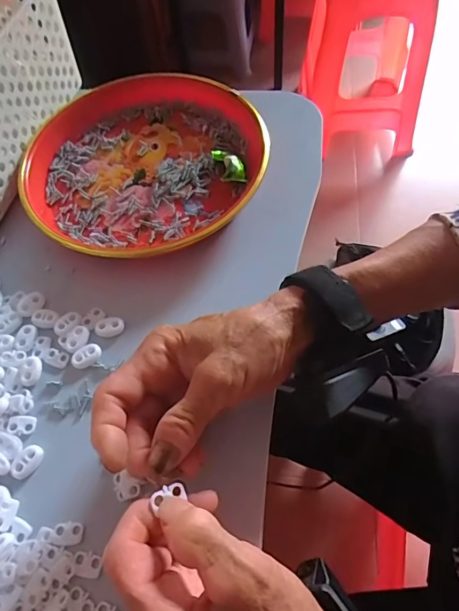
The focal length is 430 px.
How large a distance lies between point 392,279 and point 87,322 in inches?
8.89

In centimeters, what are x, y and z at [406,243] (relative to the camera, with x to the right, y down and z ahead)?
(11.7, -4.1, 28.3)

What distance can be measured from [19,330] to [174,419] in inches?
6.94

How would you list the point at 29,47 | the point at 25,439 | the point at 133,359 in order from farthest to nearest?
the point at 29,47
the point at 25,439
the point at 133,359

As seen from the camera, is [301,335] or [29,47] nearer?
[301,335]

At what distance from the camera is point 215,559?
183 mm

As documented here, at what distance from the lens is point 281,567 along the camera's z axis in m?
0.20

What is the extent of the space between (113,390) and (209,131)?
297 mm

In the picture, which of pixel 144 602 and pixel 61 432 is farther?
pixel 61 432

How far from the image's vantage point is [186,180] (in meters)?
0.39

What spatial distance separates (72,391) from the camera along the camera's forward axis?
1.005 feet

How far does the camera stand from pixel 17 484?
0.28 meters

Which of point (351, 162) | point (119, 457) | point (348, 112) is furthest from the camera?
point (351, 162)

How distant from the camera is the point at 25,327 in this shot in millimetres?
332

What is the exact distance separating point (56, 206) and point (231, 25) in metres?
1.63

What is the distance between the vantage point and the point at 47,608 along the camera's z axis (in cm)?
23.8

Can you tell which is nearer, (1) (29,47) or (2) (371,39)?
(1) (29,47)

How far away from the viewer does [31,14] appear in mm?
376

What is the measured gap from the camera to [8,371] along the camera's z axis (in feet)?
1.03

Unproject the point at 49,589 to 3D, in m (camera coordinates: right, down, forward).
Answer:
(-0.103, 0.163, 0.244)

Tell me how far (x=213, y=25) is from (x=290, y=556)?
1816 mm

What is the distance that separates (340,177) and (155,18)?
1.06 m

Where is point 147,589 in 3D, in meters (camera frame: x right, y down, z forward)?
(-0.035, 0.123, 0.185)
